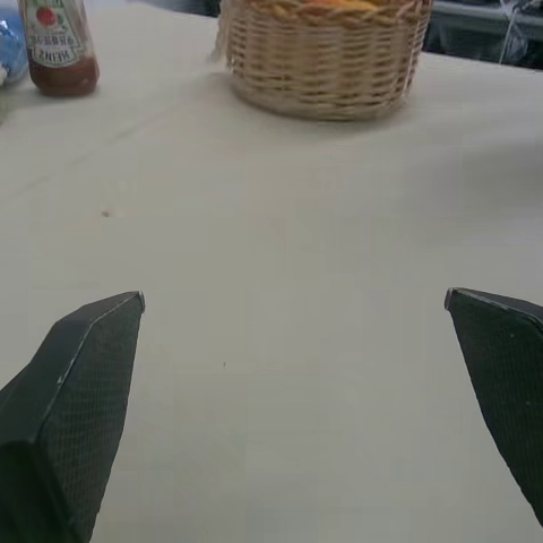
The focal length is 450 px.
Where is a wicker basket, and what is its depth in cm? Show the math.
Pixel: (309, 59)
Edge pixels: (226, 59), (416, 59)
Span in the image = 416 - 226 = 190 px
Actual span ≈ 17.5 cm
Distance from the camera = focal length * actual span / span in the image = 450 * 17.5 / 190 = 41.4 cm
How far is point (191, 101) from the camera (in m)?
0.447
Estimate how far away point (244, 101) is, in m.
0.452
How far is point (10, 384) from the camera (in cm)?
6.3
